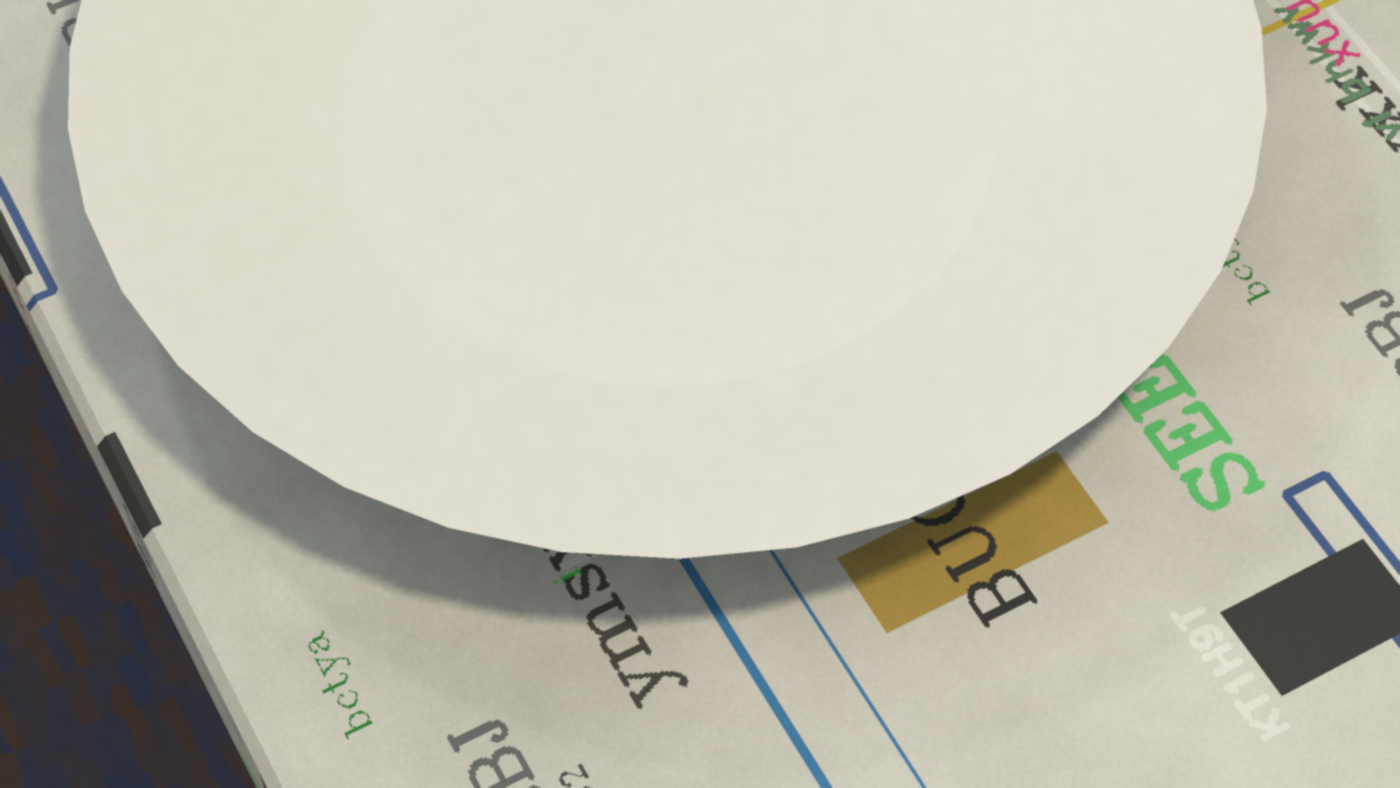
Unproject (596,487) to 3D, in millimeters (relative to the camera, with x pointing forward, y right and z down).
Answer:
(437, -17, 15)

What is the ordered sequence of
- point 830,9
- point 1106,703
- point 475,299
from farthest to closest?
point 830,9
point 475,299
point 1106,703

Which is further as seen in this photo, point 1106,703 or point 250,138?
point 250,138

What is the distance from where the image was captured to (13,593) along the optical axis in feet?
4.884

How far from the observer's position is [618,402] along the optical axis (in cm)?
46.0

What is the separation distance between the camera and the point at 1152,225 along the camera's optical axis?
1.525 ft

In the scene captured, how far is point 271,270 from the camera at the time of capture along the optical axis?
0.467 m

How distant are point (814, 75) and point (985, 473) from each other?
105mm

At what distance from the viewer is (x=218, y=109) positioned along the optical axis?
19.13 inches

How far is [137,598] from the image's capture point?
4.879ft

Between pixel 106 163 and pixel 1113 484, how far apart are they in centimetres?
18.5

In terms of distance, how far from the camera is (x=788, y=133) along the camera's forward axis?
494 mm

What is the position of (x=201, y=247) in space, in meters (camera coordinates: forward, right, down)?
(0.463, -0.087, -0.026)

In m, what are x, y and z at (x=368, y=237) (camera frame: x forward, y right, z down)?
(0.481, -0.060, -0.028)

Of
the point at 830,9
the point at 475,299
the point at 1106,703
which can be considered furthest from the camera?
the point at 830,9

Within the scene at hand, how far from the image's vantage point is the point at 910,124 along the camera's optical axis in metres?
0.495

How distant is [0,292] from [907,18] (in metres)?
1.185

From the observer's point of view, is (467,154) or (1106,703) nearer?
(1106,703)

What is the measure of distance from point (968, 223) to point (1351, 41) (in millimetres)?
90

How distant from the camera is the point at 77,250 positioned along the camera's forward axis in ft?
1.589

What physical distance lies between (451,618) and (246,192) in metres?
0.091

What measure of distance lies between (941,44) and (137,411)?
166 millimetres
